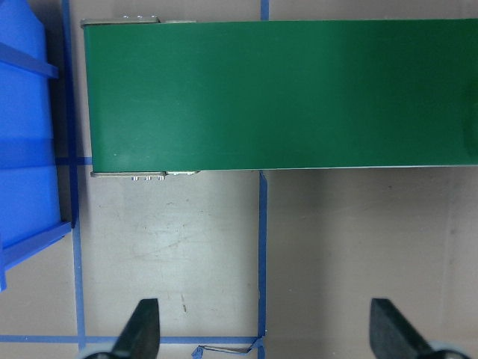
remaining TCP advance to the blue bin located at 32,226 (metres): 0.214
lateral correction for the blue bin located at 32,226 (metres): left: 0.242
